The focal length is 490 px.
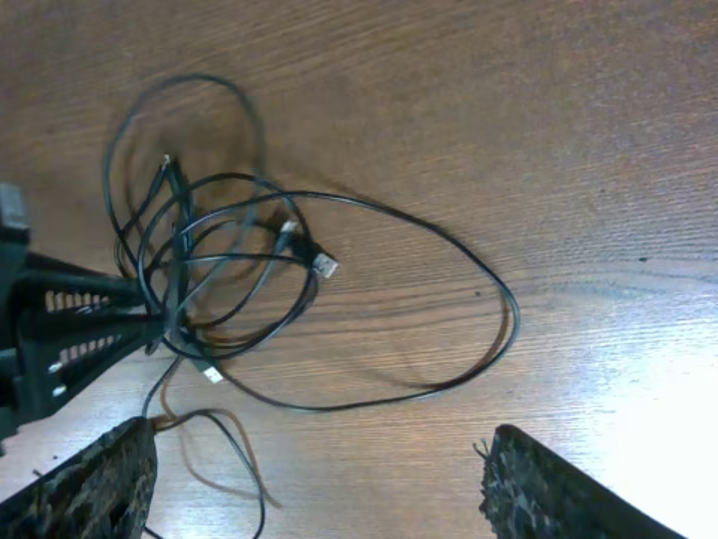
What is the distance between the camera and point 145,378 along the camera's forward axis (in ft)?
1.26

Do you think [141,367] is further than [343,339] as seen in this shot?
Yes

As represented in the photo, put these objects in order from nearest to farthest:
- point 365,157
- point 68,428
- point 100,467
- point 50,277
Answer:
point 100,467 < point 50,277 < point 365,157 < point 68,428

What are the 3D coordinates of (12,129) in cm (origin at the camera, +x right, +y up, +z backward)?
(-26.6, 10.8, -35.3)

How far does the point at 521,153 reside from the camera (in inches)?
11.36

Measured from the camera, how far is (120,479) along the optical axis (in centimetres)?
7.6

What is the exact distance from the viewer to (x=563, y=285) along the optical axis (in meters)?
0.30

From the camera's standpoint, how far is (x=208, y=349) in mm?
364

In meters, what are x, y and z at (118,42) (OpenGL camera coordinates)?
(-0.165, 0.156, -0.320)

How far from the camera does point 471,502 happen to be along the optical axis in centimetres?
35.1

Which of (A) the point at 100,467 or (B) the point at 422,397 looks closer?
(A) the point at 100,467

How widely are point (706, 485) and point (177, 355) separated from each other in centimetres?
36.9

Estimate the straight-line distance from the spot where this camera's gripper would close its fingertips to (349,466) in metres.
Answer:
0.29

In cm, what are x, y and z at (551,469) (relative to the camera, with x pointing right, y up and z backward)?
(2.9, -3.0, -7.5)

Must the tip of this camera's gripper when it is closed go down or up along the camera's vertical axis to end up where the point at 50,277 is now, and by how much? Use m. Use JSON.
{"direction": "up", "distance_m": 0.030}

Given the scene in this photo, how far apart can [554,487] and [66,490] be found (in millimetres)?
68

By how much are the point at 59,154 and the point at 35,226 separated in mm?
65

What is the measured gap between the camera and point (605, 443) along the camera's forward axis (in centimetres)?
32.1

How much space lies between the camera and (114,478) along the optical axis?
7.5 cm

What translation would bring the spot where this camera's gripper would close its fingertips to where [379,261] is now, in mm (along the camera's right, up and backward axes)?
(19, 40, -226)

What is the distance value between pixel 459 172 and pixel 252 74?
0.15 meters

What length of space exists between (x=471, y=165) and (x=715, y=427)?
0.22 meters

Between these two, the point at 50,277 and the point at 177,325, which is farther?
the point at 177,325

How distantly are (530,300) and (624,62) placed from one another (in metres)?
0.14

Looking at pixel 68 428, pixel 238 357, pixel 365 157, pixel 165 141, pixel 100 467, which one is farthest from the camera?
pixel 68 428

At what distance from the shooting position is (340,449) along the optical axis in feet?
1.19

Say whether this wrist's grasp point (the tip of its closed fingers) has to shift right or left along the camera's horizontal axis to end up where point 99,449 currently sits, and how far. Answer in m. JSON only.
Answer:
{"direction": "left", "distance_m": 0.034}
